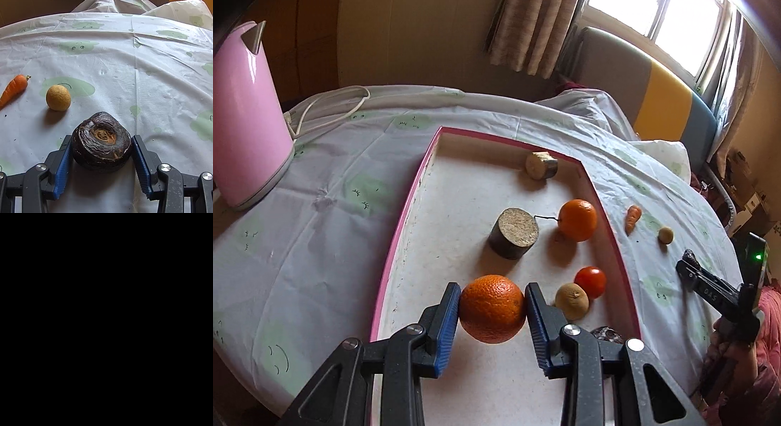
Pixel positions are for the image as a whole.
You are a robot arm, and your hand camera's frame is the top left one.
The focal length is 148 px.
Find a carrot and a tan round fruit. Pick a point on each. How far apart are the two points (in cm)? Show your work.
Carrot: at (12, 90), depth ≈ 15.7 cm
Tan round fruit: at (58, 98), depth ≈ 13.6 cm
Gap in the image plane ≈ 6.9 cm
Depth gap = 15.7 − 13.6 = 2.1 cm
Distance = √(gap in the image plane² + depth gap²) = √(6.9² + 2.1²) = 7.2 cm
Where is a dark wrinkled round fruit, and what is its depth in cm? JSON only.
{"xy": [101, 142], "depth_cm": 9.9}
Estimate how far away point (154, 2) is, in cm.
72.7
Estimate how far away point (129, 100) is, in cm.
15.3
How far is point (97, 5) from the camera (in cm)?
46.3
